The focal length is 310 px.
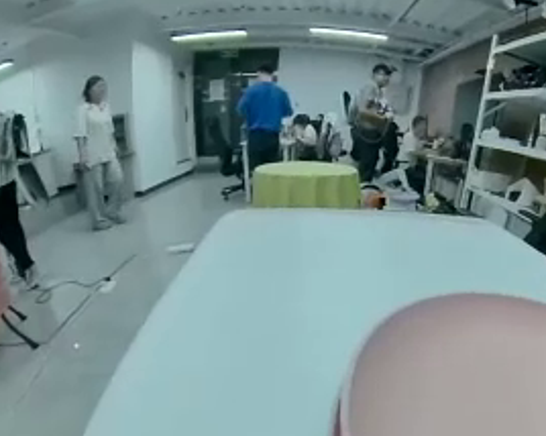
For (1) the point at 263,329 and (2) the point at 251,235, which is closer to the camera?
(1) the point at 263,329

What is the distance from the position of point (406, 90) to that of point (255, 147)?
4170 mm

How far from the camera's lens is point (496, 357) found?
0.165 metres

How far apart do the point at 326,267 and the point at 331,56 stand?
698.1cm

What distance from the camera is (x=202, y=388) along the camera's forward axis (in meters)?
0.230

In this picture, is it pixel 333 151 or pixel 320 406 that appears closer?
pixel 320 406

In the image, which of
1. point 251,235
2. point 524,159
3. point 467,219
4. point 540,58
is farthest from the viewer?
point 524,159

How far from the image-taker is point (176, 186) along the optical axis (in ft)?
20.429

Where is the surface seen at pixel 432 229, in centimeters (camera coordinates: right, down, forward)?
(30.5, 0.7, 56.5)

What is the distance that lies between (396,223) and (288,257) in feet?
0.882

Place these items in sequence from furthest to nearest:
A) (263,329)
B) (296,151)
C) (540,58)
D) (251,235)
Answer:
(296,151) > (540,58) > (251,235) > (263,329)

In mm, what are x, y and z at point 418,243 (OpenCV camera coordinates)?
(240, 33, 491)

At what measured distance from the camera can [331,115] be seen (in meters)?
5.744

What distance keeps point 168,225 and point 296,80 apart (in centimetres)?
430.3

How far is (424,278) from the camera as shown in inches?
14.32

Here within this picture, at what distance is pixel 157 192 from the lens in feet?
19.352

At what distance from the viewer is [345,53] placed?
6.412 meters

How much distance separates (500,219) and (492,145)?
113.5cm

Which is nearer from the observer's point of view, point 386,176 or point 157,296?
point 157,296

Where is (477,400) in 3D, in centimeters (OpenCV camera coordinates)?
(12.5, 11.2, 14.1)

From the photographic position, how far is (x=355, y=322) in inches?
11.23

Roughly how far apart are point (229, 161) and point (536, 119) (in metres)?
3.922

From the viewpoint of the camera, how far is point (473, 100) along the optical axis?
3.285 m
